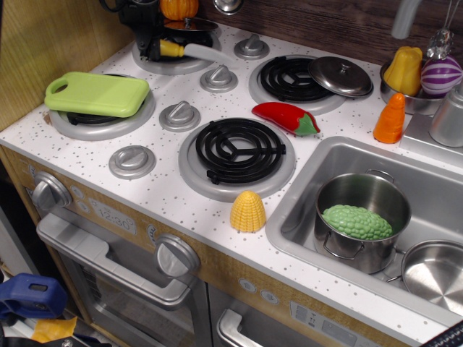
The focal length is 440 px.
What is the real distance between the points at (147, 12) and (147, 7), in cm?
1.5
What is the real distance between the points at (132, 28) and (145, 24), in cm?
1.8
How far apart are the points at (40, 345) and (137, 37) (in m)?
0.422
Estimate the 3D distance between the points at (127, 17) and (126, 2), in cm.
2.7
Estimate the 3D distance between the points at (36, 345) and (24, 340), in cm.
0.9
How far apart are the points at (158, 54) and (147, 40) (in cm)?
4.5
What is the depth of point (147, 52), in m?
0.588
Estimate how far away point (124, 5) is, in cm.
55.1
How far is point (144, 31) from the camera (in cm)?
57.9
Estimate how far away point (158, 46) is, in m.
0.605
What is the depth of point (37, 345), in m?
0.259
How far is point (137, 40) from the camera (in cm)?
57.3
